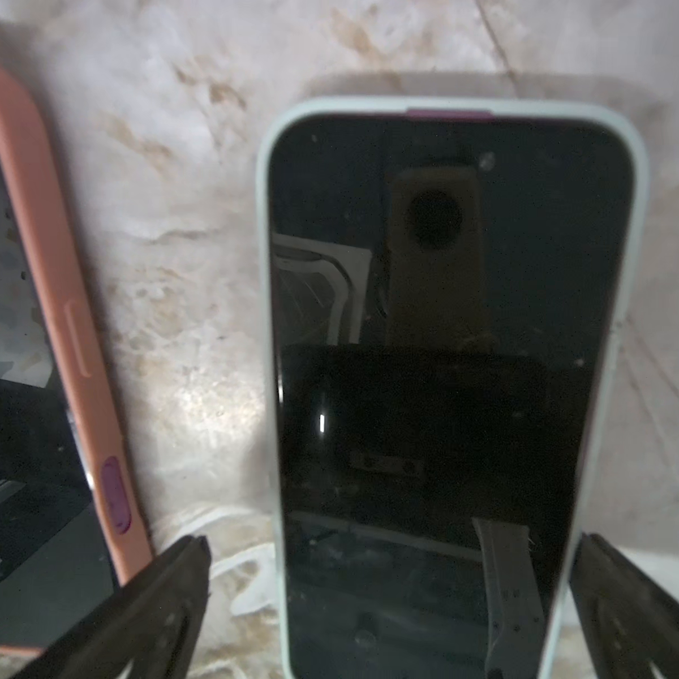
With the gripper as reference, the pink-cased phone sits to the left.
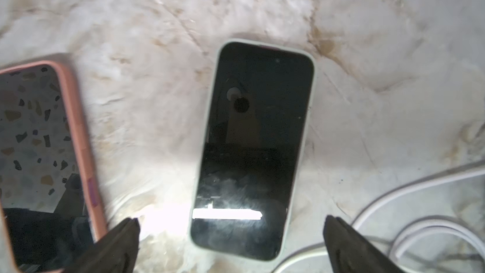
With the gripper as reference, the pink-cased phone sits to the left.
